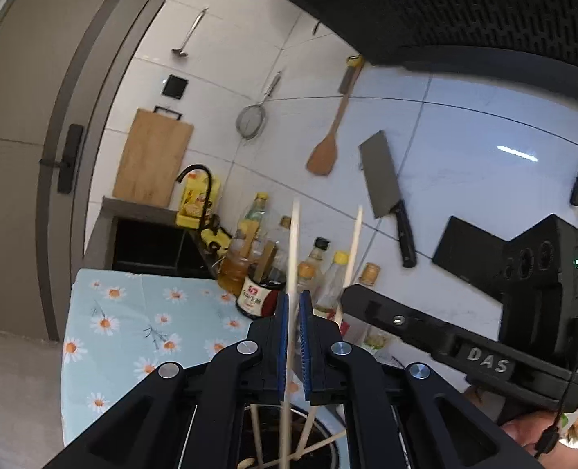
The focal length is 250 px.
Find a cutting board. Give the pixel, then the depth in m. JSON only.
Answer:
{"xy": [150, 163], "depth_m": 0.877}

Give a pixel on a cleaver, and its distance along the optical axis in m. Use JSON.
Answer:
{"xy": [383, 179], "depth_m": 0.481}

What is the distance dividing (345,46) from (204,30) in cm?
59.7

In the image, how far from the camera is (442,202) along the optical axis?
15.33 inches

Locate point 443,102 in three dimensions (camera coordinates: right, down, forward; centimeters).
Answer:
(31.2, -27.1, 39.2)

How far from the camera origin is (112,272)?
20.12 inches

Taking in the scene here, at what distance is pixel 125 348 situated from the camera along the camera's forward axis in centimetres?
33.8

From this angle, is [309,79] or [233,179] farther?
[233,179]

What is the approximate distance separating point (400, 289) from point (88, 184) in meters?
1.124

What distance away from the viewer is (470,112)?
34.7 cm

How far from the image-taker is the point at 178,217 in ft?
3.268

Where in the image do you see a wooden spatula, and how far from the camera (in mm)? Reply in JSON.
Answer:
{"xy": [326, 147], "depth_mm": 628}

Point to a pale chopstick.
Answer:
(289,290)

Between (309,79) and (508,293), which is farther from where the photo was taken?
(309,79)

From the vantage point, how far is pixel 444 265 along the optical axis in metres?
0.369

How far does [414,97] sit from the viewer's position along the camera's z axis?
446 millimetres

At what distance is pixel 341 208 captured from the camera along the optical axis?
576 millimetres

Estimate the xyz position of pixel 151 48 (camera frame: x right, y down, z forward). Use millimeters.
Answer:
(-545, -734, 680)

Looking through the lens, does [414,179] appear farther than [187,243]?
No

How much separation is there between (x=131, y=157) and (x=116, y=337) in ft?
2.445

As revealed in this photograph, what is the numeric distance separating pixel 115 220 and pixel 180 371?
952 millimetres
